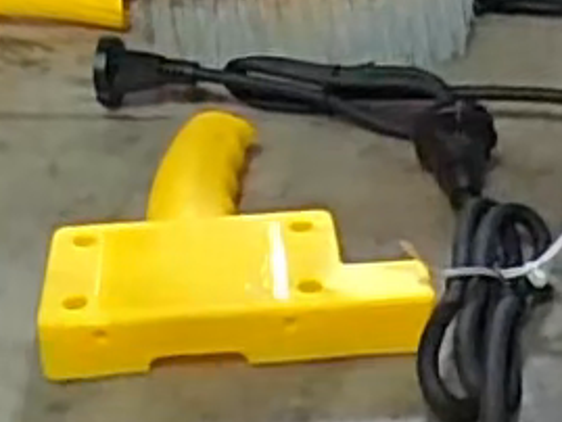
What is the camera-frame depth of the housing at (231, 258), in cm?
44.3
